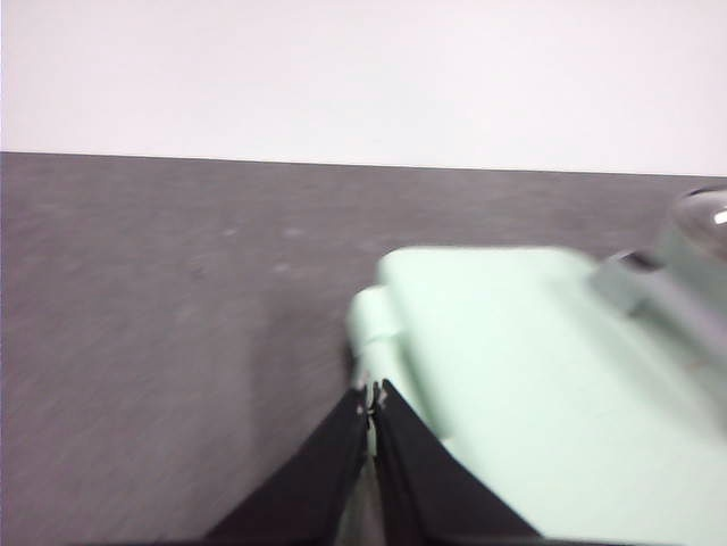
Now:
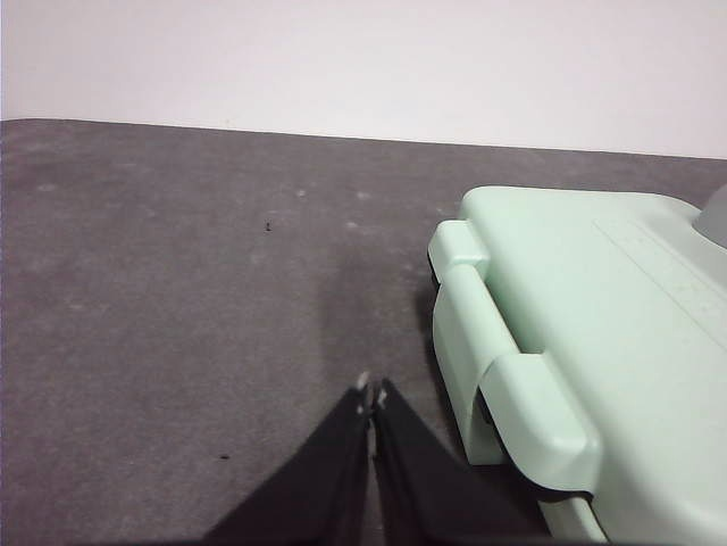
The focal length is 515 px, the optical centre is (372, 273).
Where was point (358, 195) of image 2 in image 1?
[287, 232]
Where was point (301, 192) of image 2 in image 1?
[229, 231]
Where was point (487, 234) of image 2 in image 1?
[403, 306]
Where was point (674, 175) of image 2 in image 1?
[583, 196]
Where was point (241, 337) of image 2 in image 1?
[172, 406]
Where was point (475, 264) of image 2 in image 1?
[392, 337]
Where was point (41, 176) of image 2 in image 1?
out of view
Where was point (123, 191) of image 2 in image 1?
[42, 240]
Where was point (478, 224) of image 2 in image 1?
[395, 293]
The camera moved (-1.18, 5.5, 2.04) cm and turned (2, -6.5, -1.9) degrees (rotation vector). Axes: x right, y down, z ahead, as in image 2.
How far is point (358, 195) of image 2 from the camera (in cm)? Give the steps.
Match in image 1: (287, 232)
Lens distortion: small
Without the rotation = (287, 232) rotated by (-2, 6.5, 1.9) degrees = (347, 249)
Disparity in y = 249 - 195 = 54 px
Pixels from centre = 249 - 273 = -24 px
Depth = (focal length × move down - pixels from centre × move ahead) / disparity = (515 × 5.5 - (-24) × 2.04) / 54 = (2832.5 - (-48.96)) / 54 = 2881.46 / 54 = 53.4 cm
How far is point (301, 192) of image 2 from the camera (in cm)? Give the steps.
Match in image 1: (229, 231)
Lens distortion: small
Without the rotation = (229, 231) rotated by (-2, 6.5, 1.9) degrees = (292, 246)
Disparity in y = 246 - 192 = 54 px
Pixels from centre = 246 - 273 = -27 px
Depth = (focal length × move down - pixels from centre × move ahead) / disparity = (515 × 5.5 - (-27) × 2.04) / 54 = (2832.5 - (-55.08)) / 54 = 2887.58 / 54 = 53.5 cm
